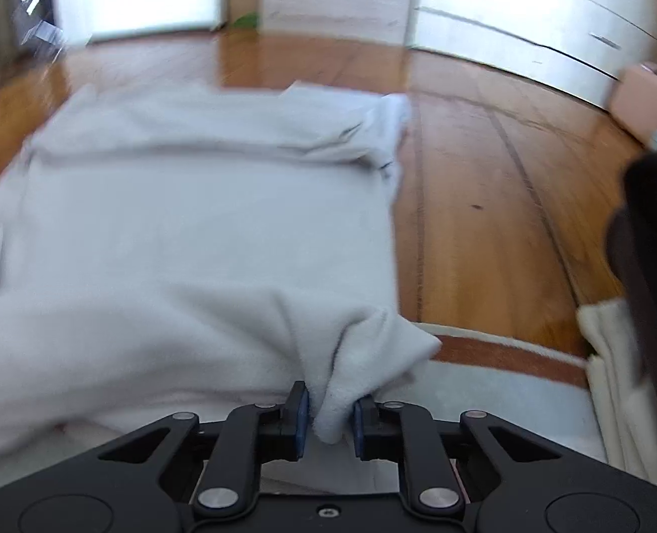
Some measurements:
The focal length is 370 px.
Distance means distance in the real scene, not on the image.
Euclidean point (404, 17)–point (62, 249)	40.1 inches
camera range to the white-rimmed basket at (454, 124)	not in this picture
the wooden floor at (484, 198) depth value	12.7 inches
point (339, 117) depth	16.2 inches
